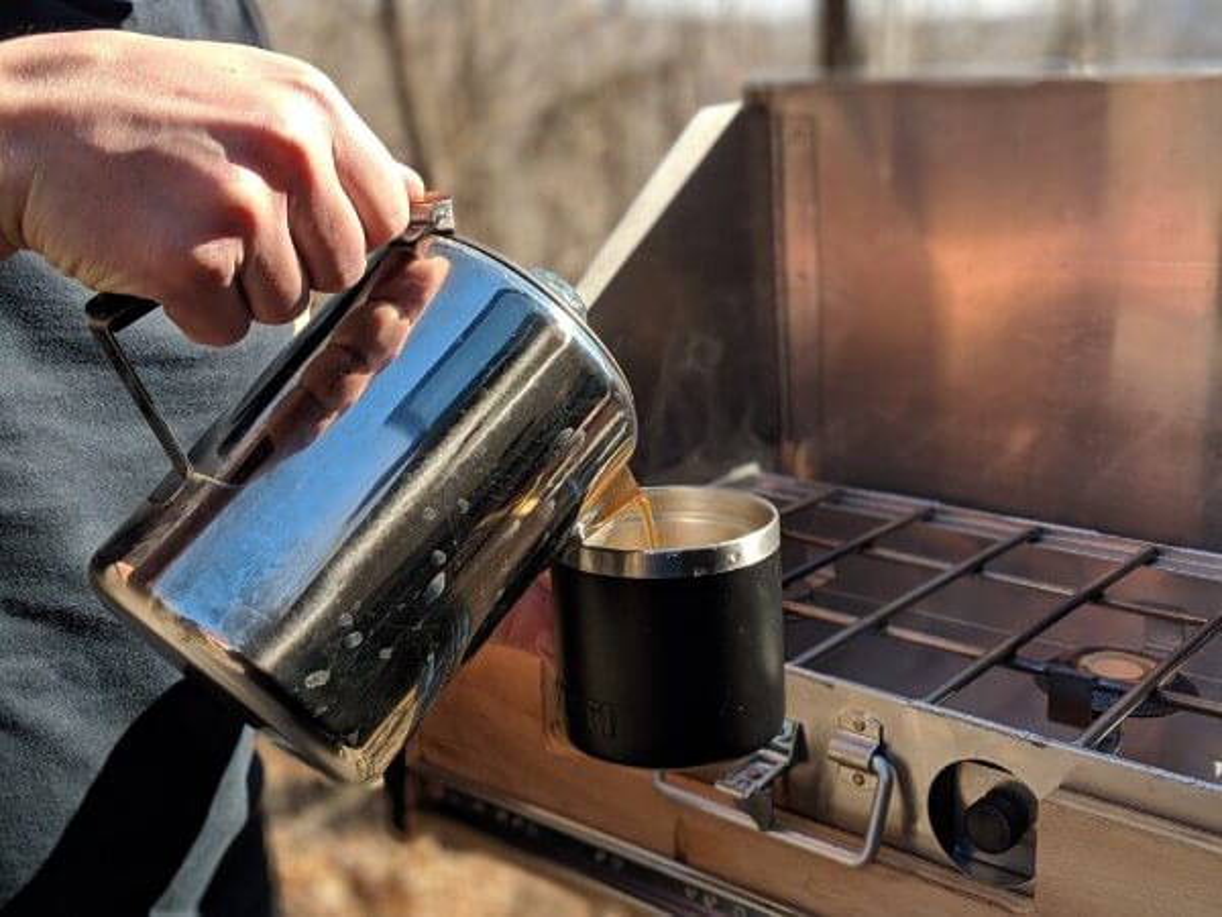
The z-distance from the camera to the black insulated mug located at column 673, row 632 is 0.85 metres.
Of the mug lip located at column 687, row 555 and the stove burner ring located at column 1115, row 673, nearest the camera position is the mug lip.
The distance between the lens and the coffee pot body located at column 371, row 496 is 0.78 metres.
Depth comparison of the metal latch located at column 785, row 757 and the pot handle located at column 106, row 339: the farther is the metal latch.
The z-distance from the camera to the spot at pixel column 974, row 430 is 1.24 metres.
As far as I can tell, the spot at pixel column 550, row 534 is 0.83 metres from the camera.
From where the picture was taken, the spot at pixel column 176, row 496 is about 0.80 metres away.
